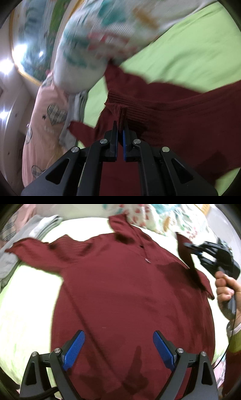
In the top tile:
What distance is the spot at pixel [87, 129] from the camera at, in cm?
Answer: 43
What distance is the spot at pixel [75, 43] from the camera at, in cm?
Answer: 35
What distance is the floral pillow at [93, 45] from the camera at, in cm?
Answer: 36
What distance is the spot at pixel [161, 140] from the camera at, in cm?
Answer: 14
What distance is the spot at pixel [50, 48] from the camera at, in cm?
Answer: 59
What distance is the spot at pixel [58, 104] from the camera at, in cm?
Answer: 70
